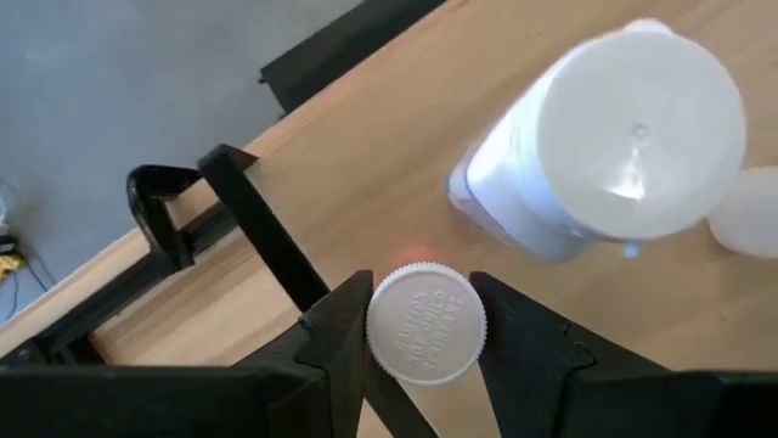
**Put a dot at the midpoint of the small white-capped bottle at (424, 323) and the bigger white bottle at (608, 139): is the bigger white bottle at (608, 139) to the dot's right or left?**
right

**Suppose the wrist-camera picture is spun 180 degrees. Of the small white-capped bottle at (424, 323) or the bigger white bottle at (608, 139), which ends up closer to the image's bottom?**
the bigger white bottle

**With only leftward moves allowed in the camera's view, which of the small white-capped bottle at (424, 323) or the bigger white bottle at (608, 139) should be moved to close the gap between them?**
the bigger white bottle

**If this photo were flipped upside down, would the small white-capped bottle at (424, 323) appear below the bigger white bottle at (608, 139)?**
no

